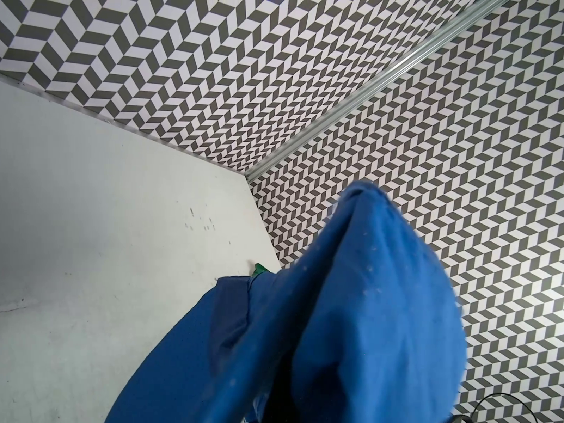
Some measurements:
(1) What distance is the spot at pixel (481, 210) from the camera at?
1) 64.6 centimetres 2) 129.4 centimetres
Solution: 1
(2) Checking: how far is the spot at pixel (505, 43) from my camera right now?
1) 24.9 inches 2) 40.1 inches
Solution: 1
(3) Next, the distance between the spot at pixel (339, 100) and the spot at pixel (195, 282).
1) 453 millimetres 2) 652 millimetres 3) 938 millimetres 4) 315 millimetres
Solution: 2
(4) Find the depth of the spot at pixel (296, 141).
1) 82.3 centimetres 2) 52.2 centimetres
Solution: 1
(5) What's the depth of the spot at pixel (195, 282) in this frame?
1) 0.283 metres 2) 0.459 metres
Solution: 2
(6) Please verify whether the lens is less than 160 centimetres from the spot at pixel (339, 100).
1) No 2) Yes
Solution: 2
